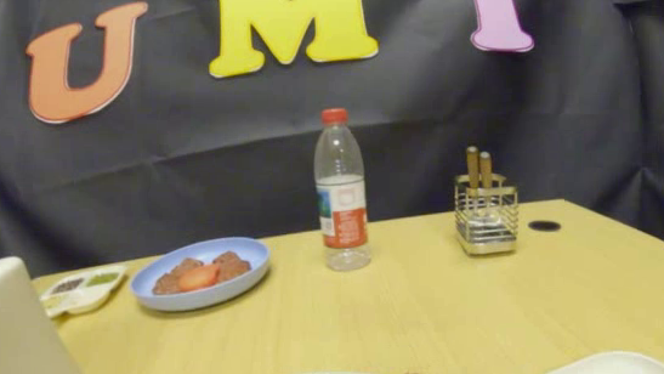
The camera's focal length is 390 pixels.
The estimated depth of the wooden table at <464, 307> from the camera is 36.4 cm.
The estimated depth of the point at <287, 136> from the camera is 82.6 cm.
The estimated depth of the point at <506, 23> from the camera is 81.7 cm.
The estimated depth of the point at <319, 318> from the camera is 38.9 cm.
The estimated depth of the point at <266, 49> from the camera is 80.3 cm.
